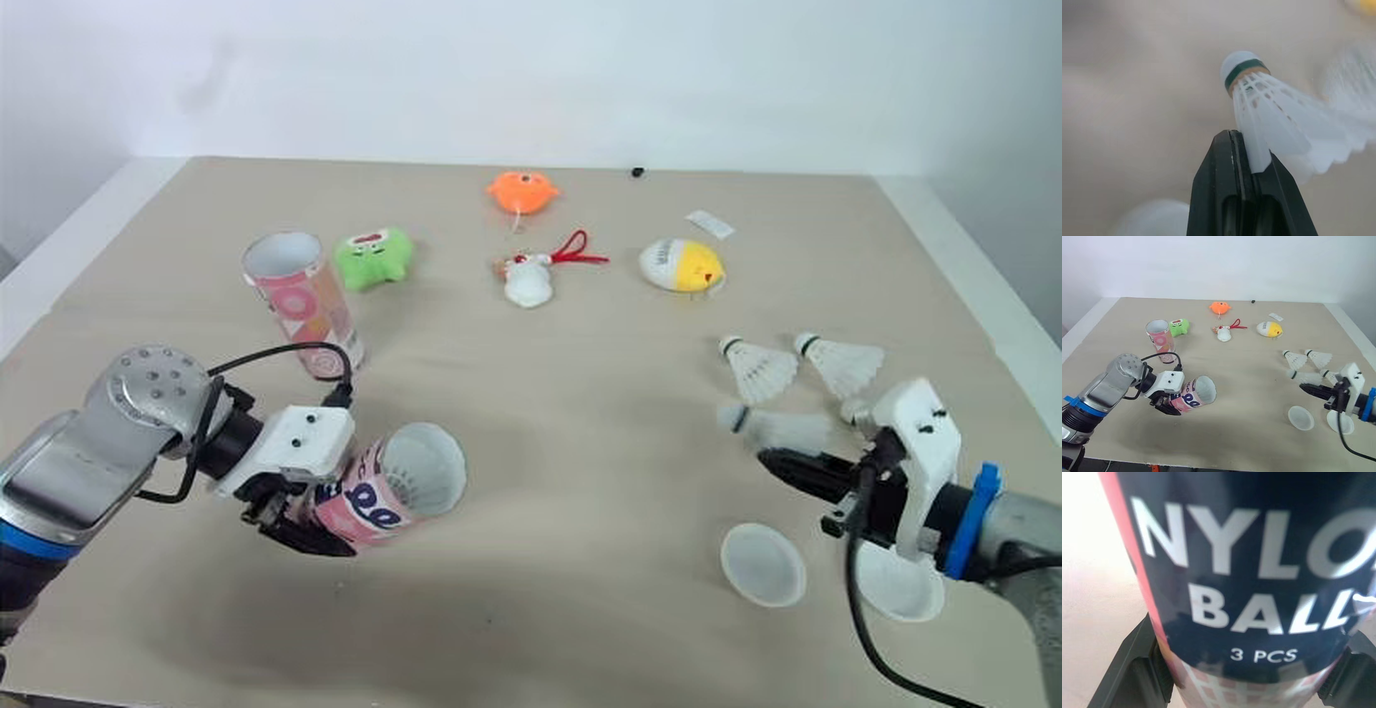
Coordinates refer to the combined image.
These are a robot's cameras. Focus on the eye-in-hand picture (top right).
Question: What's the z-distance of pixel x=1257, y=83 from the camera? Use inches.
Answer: approx. 3.9 inches

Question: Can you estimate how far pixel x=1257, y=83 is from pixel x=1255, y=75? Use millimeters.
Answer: approx. 5 millimeters

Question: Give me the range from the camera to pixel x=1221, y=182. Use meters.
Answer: approx. 0.059 meters

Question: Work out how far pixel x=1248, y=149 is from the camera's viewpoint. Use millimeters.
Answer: approx. 70 millimeters

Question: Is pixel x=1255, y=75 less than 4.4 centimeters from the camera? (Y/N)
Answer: N

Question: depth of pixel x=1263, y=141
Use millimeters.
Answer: approx. 70 millimeters

